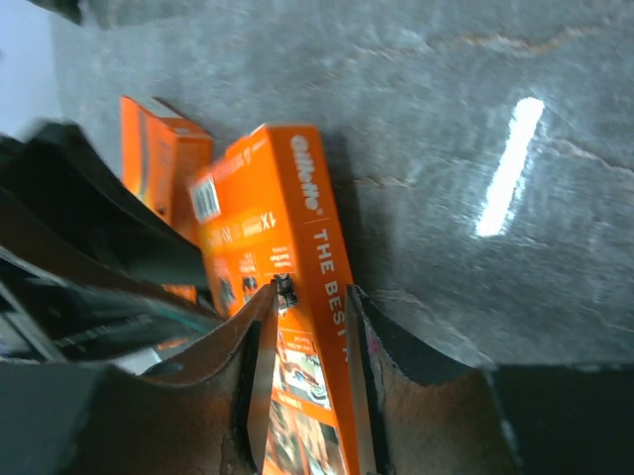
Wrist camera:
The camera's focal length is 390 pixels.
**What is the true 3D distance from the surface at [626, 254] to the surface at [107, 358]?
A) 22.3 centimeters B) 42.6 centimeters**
A

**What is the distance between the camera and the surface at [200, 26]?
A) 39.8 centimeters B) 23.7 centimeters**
B

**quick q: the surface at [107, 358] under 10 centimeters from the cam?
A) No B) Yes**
A

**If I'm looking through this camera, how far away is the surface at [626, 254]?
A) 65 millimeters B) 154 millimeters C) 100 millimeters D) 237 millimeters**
C

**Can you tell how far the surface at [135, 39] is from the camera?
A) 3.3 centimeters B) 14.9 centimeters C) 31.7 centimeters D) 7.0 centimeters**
C

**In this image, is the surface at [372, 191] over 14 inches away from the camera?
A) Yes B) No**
B

